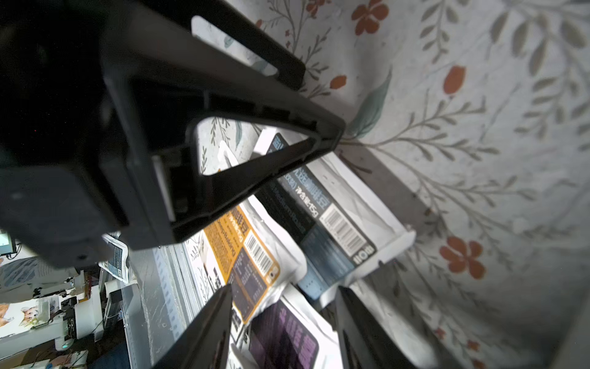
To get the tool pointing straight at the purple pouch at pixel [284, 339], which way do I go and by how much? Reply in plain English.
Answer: About 0.2 centimeters to the left and 5.0 centimeters down.
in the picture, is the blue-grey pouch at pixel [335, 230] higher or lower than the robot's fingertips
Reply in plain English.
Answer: In the picture, the blue-grey pouch at pixel [335, 230] appears higher than the robot's fingertips.
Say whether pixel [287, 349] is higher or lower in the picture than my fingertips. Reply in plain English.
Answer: In the picture, pixel [287, 349] appears lower than the fingertips.
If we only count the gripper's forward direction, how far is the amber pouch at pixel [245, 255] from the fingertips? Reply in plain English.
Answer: Still 2.8 centimeters.
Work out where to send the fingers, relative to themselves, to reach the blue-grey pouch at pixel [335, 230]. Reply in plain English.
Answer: 2.3 centimeters to the right, 2.4 centimeters up and 1.6 centimeters forward, gripper frame.
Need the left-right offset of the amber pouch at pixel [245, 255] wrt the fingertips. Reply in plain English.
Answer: Estimate: 2.4 centimeters to the left.
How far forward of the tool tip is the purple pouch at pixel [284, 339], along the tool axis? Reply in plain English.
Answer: Still 1.1 centimeters.
